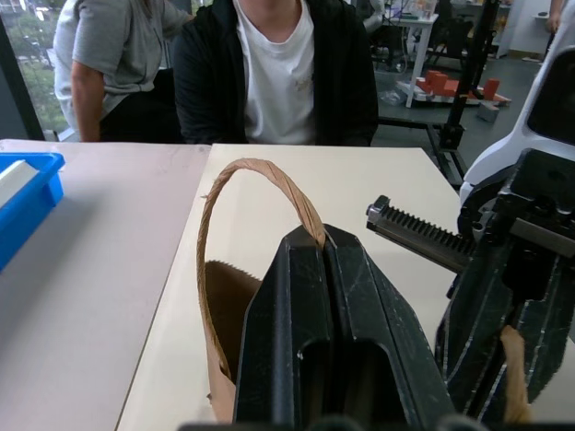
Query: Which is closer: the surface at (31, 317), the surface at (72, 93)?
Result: the surface at (31, 317)
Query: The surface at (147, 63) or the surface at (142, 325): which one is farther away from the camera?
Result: the surface at (147, 63)
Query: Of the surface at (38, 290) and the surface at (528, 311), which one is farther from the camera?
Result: the surface at (38, 290)
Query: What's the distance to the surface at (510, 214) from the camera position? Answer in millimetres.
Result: 119 millimetres
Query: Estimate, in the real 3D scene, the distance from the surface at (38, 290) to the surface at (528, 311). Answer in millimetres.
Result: 425 millimetres
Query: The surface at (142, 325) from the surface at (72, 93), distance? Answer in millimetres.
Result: 1169 millimetres
